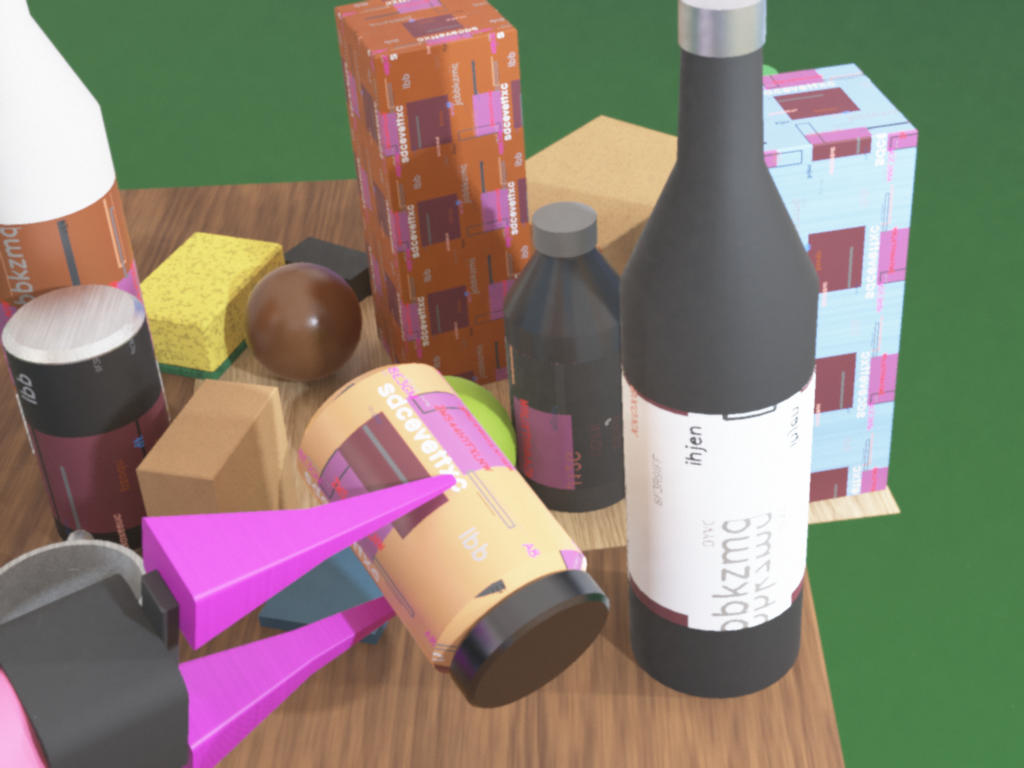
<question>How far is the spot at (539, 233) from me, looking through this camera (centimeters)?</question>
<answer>72.8</answer>
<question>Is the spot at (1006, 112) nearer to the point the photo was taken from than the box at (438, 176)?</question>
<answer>nope</answer>
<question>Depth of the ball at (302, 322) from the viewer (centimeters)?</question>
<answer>86.1</answer>
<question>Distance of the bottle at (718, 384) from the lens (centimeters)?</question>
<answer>59.2</answer>
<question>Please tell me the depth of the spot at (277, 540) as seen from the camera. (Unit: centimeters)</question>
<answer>51.6</answer>
